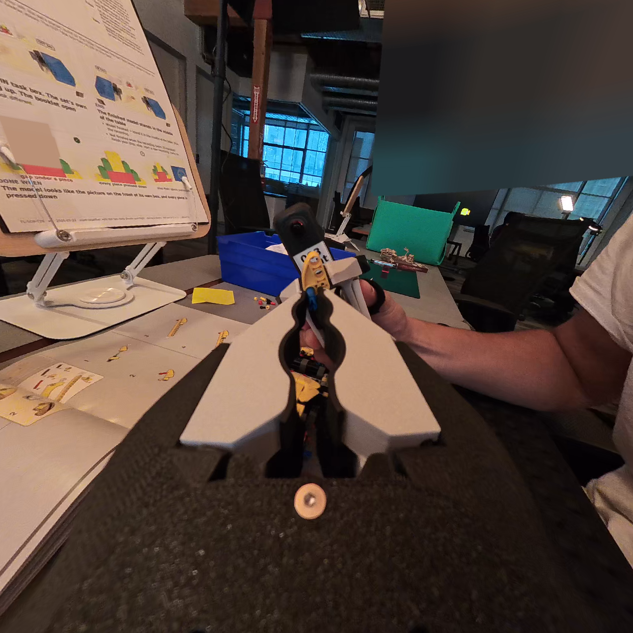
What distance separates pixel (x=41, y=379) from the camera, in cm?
about 26.1 centimetres
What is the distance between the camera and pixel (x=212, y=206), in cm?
about 77.5 centimetres
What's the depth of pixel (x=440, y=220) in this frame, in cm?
about 131.1 centimetres
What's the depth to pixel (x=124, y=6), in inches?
about 15.8 inches
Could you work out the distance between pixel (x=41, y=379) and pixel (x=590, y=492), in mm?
about 572 millimetres
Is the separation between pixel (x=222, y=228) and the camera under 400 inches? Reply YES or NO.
YES
